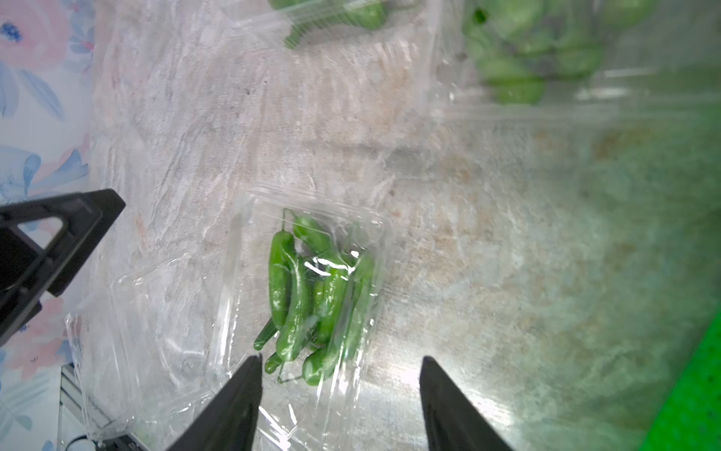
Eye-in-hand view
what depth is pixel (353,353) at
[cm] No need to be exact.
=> About 23cm
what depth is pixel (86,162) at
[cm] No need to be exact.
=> About 52cm
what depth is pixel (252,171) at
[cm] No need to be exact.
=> About 29cm
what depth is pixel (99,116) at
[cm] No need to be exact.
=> About 46cm
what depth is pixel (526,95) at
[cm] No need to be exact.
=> About 16cm
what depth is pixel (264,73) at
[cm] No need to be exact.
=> About 28cm
